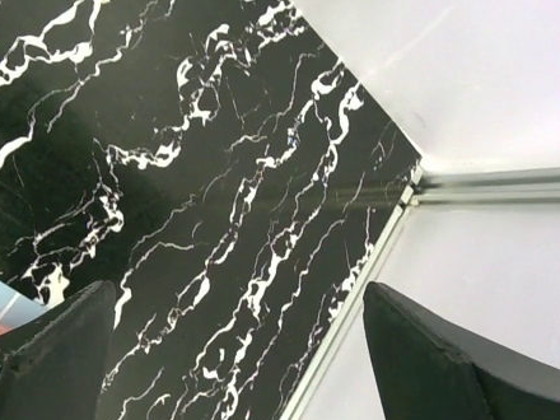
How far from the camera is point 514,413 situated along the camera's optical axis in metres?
0.07

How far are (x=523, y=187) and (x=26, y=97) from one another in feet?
1.56

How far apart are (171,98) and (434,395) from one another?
383mm

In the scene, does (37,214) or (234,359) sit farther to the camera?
(234,359)

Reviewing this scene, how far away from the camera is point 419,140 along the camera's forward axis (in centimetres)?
59.3

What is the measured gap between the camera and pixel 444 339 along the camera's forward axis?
0.10 metres

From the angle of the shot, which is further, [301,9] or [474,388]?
[301,9]

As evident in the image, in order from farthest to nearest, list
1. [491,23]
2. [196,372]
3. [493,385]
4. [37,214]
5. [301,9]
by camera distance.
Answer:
[301,9], [196,372], [491,23], [37,214], [493,385]

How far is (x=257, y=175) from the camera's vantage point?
48.2 centimetres

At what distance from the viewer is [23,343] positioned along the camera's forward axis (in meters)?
0.09

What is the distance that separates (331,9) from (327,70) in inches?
2.48

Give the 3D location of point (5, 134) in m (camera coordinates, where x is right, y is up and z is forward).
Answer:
(-0.206, 0.057, 0.360)

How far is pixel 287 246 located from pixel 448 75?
22.3 cm

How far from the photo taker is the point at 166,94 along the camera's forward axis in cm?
43.2

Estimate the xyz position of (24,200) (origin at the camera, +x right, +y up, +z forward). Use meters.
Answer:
(-0.195, 0.007, 0.367)

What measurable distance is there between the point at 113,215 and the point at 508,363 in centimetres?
36.5

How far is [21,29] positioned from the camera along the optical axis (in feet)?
1.20

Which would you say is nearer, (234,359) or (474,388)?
(474,388)

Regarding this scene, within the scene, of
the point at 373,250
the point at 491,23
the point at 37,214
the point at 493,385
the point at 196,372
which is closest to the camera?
the point at 493,385

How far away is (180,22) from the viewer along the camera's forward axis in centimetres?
43.9

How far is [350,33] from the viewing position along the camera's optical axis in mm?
501

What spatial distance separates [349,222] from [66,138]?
30.0 cm

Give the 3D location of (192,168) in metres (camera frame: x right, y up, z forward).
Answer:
(-0.079, 0.037, 0.445)
